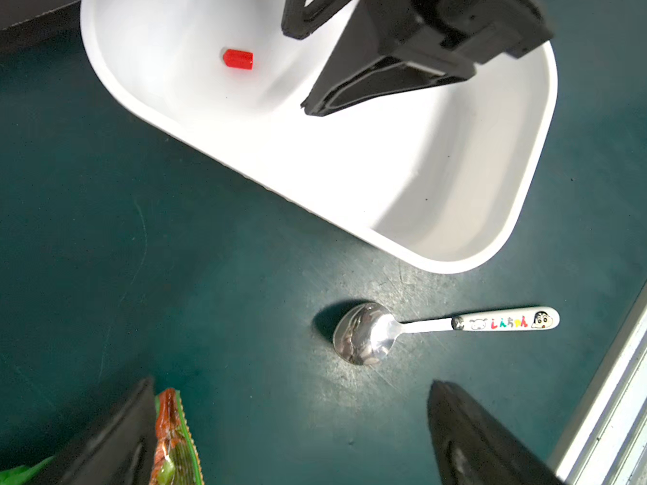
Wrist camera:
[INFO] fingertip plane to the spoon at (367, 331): 8.8 centimetres.
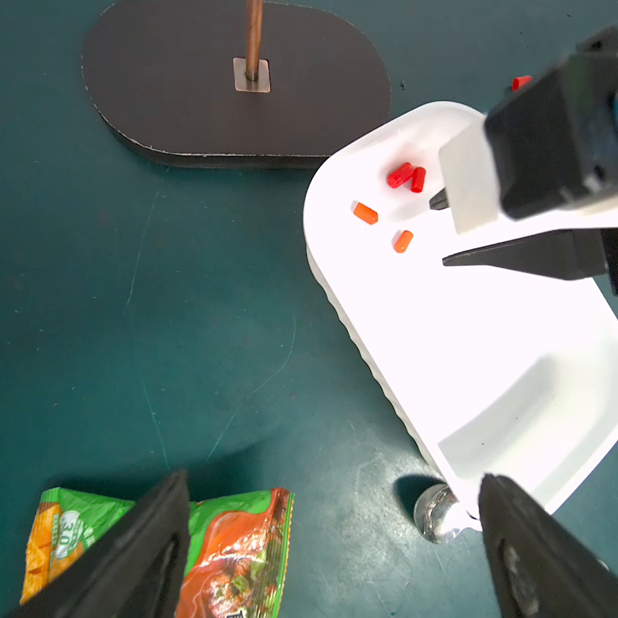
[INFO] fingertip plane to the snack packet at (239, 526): 5.4 centimetres.
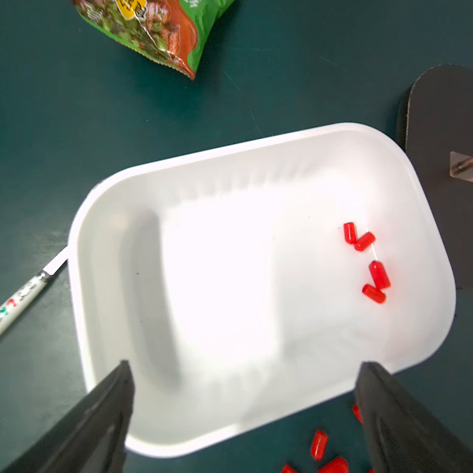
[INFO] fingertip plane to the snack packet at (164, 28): 20.5 centimetres.
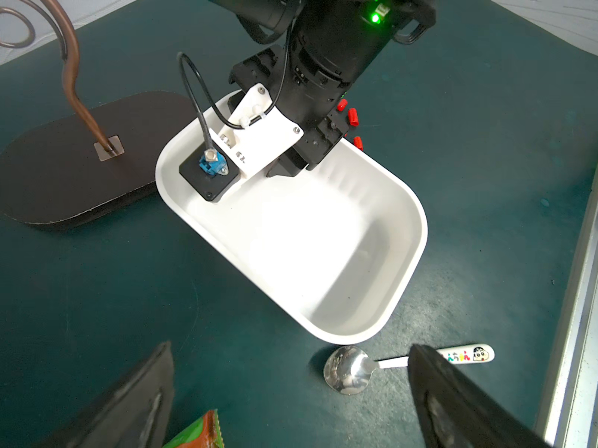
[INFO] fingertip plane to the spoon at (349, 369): 7.9 centimetres.
